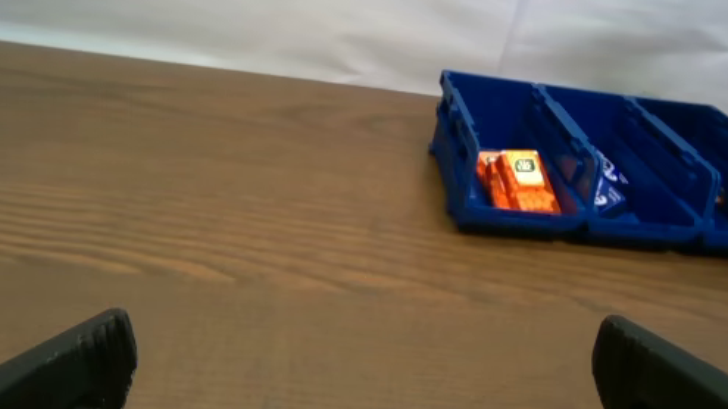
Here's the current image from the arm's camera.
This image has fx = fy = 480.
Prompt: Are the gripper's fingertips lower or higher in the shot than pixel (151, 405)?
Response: higher

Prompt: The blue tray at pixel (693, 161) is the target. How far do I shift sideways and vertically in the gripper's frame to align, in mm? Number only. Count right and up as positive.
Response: 259, -95

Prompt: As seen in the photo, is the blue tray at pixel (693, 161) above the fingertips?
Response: yes

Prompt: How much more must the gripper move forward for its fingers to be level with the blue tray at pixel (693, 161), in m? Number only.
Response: 0.296

